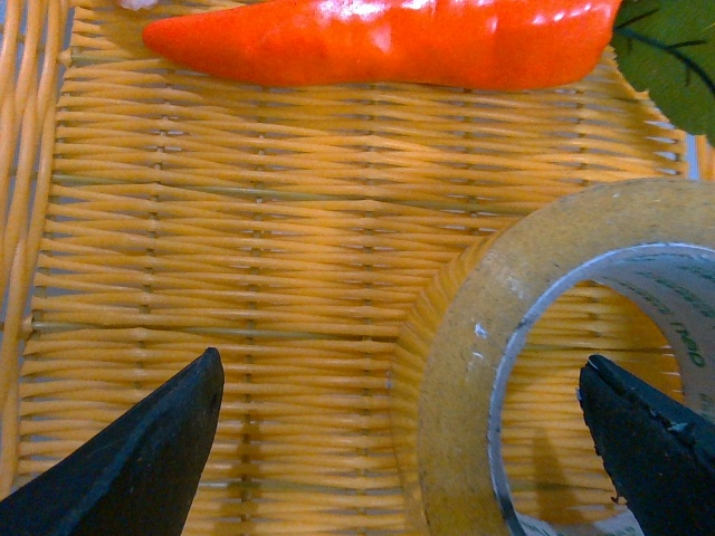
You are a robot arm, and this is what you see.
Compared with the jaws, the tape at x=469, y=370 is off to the right.
